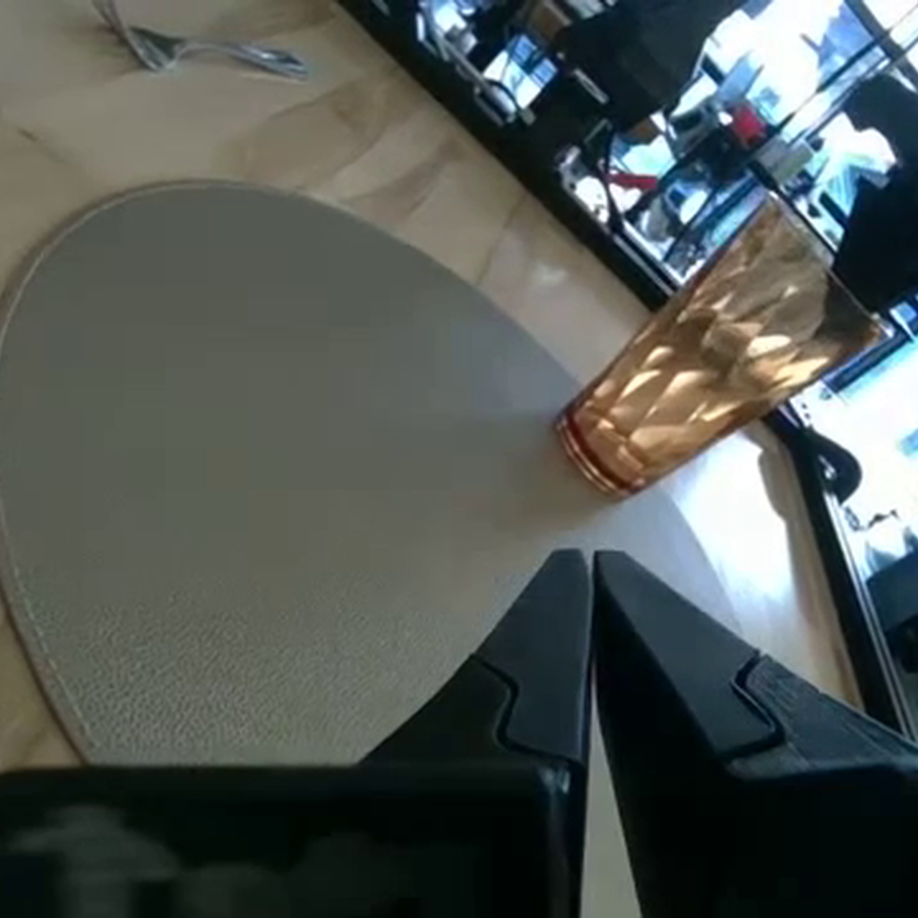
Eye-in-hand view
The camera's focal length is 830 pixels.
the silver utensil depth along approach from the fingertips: 35 cm
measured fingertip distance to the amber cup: 30 cm
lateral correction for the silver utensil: 19 cm to the left
